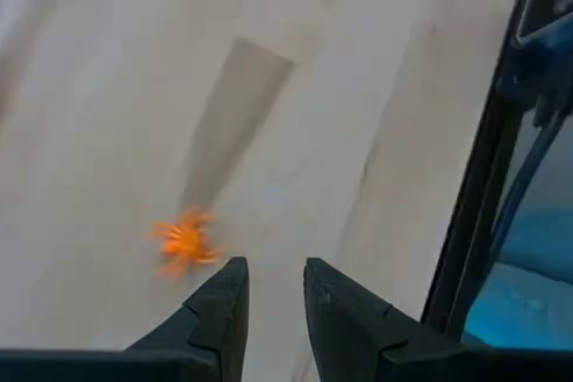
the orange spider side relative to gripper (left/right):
Left.
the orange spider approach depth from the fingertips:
6 cm.
